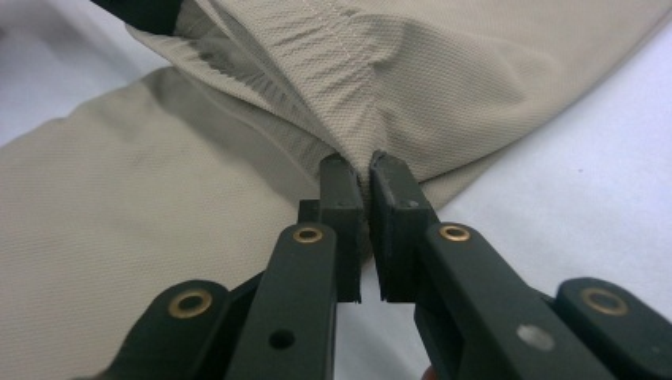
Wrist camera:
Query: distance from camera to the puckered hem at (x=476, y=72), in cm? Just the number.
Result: 12.4
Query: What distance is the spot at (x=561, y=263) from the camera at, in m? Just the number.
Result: 0.110
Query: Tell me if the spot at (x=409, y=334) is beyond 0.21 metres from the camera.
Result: no
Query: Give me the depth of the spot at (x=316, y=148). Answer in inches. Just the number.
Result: 5.0
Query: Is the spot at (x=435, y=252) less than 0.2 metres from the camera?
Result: yes
